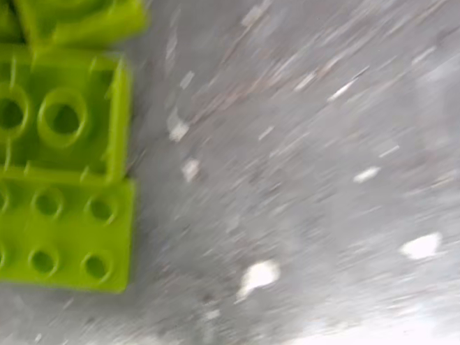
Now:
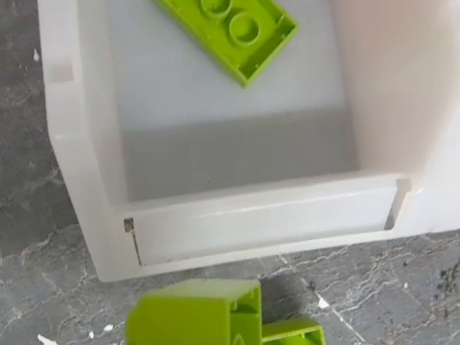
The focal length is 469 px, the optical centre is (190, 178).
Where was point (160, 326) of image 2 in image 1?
moved
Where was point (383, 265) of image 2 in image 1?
out of view
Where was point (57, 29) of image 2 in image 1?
out of view
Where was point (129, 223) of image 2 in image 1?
out of view
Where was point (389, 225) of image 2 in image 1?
out of view
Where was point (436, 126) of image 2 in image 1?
out of view
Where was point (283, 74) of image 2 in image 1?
out of view
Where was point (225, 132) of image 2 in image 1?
out of view
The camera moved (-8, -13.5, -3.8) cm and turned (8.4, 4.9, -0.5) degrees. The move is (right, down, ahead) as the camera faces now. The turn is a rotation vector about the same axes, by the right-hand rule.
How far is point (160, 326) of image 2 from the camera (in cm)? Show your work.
Same point in image 1: it moved, so can't triangulate
Depth ≈ 8.8 cm
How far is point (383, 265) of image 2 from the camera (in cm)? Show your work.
Same point in image 1: out of view, so can't triangulate
Depth ≈ 19.9 cm
